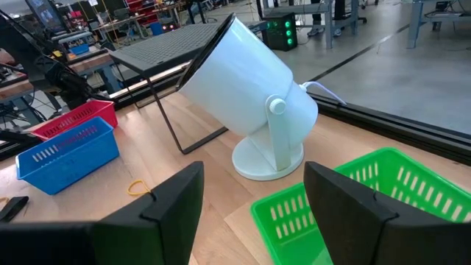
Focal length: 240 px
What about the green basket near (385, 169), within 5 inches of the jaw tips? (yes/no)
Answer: No
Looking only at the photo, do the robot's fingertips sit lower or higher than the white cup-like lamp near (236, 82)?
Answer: The robot's fingertips are lower in the photo.
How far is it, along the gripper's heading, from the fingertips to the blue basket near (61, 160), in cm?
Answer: 24.7 centimetres forward.
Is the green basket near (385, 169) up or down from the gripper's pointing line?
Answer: It's down.
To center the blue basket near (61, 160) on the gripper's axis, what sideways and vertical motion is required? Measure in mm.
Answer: Shift 293 millimetres to the left and 123 millimetres down.
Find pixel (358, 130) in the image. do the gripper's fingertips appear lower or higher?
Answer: In the image, the gripper's fingertips appear lower than pixel (358, 130).
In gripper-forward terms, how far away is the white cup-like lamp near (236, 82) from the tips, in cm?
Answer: Around 14.2 centimetres to go.
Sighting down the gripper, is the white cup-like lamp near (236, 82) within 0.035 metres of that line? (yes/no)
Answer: Yes
